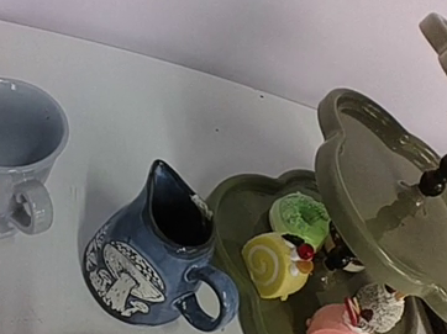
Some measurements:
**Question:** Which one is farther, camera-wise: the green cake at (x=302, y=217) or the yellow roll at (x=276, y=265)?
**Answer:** The green cake is more distant.

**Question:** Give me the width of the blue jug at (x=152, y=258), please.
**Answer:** 11.1 centimetres, roughly.

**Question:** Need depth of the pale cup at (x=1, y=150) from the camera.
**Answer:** Estimated at 30.3 centimetres.

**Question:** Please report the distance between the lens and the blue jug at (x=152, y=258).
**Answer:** I'd estimate 26.9 centimetres.

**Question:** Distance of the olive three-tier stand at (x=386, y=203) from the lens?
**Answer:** 30.9 centimetres, roughly.

